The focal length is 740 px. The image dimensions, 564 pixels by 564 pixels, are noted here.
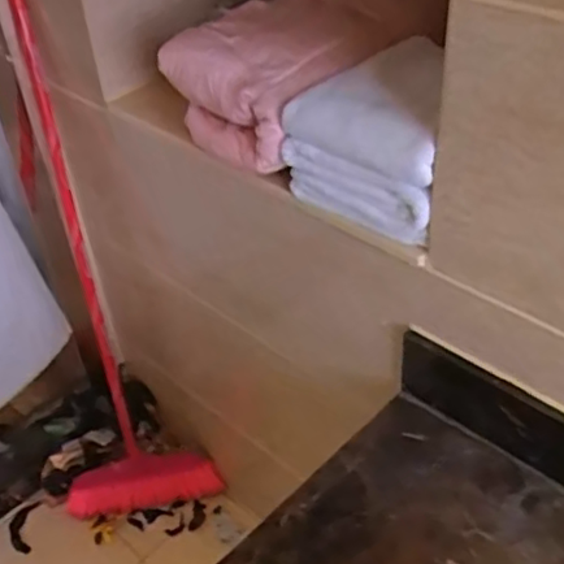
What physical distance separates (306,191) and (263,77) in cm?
14.2

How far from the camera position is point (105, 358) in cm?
149.3

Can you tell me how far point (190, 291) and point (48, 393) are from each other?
61.5 cm

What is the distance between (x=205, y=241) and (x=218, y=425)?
461 mm

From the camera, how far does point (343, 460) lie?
85.8cm

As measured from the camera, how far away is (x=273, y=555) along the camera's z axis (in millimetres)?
789

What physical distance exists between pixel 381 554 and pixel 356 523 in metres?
0.04

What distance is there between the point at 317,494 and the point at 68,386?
1.36 m

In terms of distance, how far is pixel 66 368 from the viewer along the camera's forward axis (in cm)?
201.0

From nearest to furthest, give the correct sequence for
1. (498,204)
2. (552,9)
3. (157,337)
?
1. (552,9)
2. (498,204)
3. (157,337)

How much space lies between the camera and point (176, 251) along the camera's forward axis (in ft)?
5.19

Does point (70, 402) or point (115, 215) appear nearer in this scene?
point (115, 215)

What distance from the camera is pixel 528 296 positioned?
722mm

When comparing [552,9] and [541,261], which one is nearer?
[552,9]

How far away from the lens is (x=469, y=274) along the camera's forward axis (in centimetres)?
75.7

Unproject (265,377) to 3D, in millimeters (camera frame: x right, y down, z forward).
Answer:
(-38, 221, 1707)

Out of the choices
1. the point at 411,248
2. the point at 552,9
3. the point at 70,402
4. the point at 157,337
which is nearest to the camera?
the point at 552,9

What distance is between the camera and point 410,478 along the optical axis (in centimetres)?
83.8

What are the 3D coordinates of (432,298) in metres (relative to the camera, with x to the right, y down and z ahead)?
(0.303, 0.033, 1.494)

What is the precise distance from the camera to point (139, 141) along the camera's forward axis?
51.94 inches

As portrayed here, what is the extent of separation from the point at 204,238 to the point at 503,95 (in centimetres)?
101.6

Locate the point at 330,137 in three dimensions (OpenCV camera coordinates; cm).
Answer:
(5.1, -15.2, 77.1)

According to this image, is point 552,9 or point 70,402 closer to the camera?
point 552,9
